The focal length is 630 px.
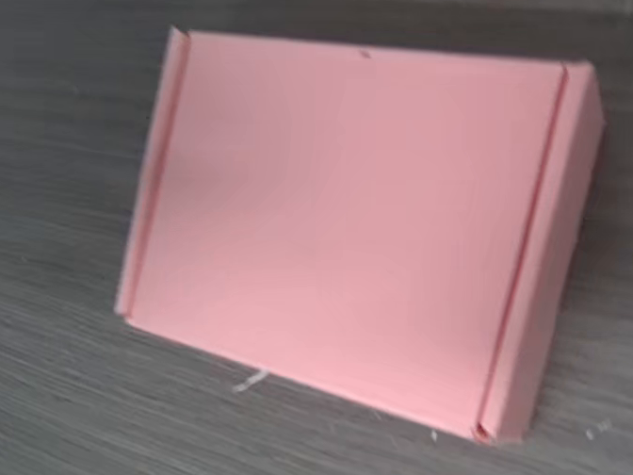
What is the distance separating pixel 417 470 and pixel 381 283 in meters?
0.071

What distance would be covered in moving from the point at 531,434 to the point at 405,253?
7.1 centimetres

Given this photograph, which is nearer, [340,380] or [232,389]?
[340,380]

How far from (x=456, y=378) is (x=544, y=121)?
0.236 feet

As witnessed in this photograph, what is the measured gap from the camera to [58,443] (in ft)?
1.060

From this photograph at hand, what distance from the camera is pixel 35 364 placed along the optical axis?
0.343 m

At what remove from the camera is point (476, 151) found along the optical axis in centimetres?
18.4

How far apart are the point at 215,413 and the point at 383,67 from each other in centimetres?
14.9

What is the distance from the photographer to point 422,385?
0.587 ft

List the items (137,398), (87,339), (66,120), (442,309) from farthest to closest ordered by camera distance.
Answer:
1. (66,120)
2. (87,339)
3. (137,398)
4. (442,309)

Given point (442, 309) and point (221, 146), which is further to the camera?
point (221, 146)

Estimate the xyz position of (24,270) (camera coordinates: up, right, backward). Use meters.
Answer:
(-0.020, -0.141, -0.360)

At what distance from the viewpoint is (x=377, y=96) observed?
207mm

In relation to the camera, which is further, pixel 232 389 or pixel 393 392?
pixel 232 389

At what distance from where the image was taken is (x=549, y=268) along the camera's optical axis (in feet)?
0.577

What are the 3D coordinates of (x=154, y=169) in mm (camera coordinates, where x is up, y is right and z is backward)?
(20, -55, -255)

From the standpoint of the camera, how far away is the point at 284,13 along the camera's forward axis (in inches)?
11.57

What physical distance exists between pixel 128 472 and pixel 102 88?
0.173 m

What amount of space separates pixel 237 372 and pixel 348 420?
0.186 feet

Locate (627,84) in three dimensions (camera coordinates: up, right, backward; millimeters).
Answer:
(48, 103, -203)

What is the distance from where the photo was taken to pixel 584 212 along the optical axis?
0.663 feet

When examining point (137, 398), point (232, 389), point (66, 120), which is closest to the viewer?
point (232, 389)

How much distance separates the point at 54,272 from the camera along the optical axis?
34.7 centimetres
